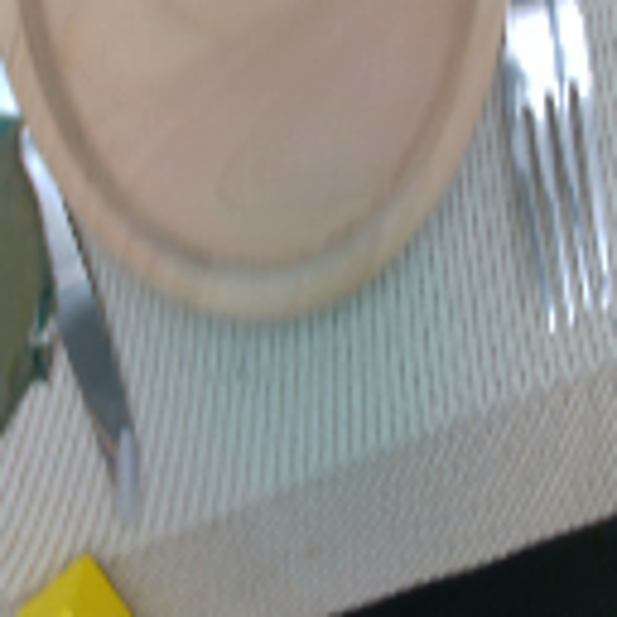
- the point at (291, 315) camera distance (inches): 7
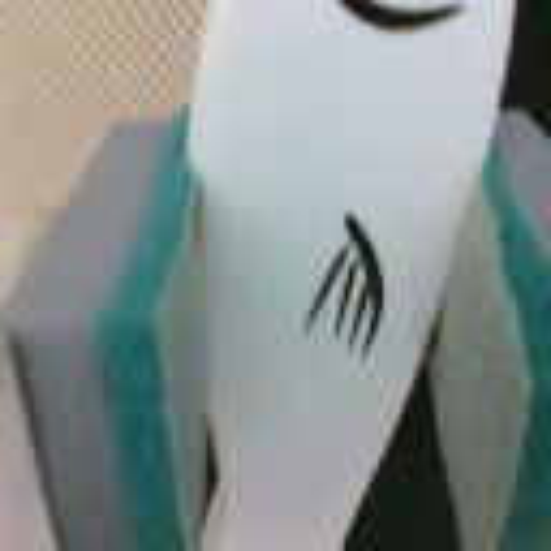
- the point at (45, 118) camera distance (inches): 5
